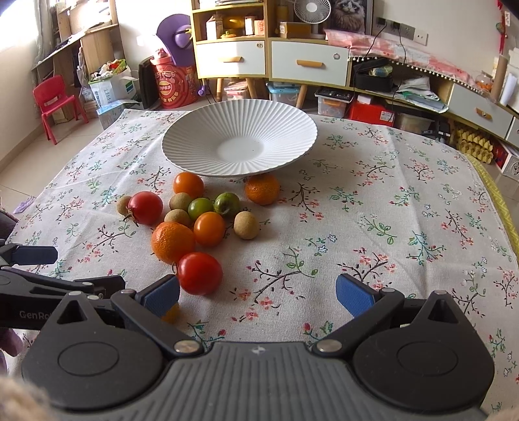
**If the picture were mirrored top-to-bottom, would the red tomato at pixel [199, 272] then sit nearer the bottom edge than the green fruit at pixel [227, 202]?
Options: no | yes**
no

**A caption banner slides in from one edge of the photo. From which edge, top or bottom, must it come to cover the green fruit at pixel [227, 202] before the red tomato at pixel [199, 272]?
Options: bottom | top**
top

